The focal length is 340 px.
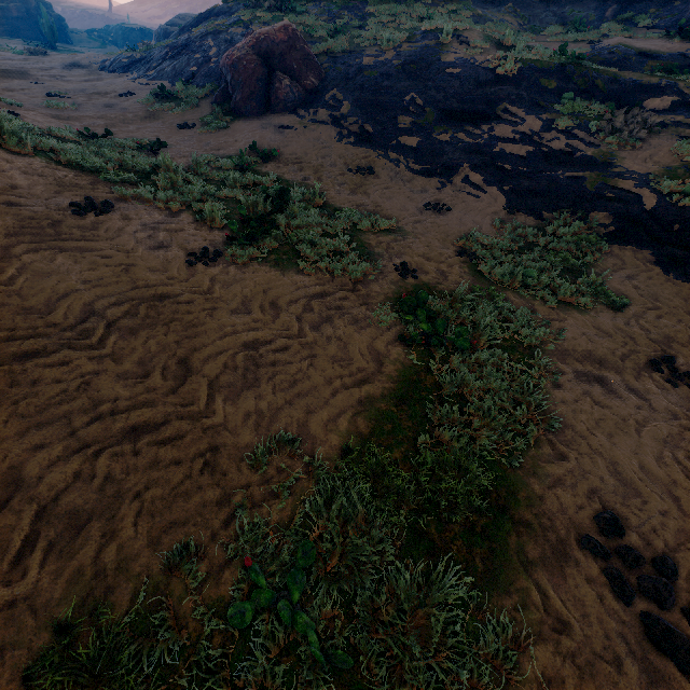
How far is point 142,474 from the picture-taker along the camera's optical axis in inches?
95.5

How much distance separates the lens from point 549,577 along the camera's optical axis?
231 centimetres

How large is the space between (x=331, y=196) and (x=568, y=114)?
751cm

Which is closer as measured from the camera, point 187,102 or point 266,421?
point 266,421

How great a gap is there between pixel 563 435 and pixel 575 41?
1916 cm

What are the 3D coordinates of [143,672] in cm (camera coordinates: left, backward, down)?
(97, -167, 159)

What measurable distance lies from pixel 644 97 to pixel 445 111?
5555 millimetres

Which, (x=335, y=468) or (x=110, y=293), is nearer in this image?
(x=335, y=468)

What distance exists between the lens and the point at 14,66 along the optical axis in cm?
1911

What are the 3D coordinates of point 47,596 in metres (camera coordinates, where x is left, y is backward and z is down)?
(1.58, -1.84, 1.34)

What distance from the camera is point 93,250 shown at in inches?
178

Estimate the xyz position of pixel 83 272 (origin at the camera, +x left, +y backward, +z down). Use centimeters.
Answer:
(312, -412, -87)

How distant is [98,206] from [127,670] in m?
6.10

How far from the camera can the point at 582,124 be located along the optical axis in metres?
9.48

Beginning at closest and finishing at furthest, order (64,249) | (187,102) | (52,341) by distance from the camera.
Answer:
(52,341) < (64,249) < (187,102)

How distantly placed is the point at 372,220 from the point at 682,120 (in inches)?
361

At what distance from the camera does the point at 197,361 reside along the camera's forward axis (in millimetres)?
3369

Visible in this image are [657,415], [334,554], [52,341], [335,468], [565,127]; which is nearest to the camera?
[334,554]

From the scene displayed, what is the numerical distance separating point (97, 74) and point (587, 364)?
95.2ft

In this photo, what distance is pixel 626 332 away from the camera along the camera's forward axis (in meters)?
5.11

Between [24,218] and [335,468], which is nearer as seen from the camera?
[335,468]

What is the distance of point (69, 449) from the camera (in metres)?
2.51

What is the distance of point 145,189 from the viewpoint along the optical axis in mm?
6367
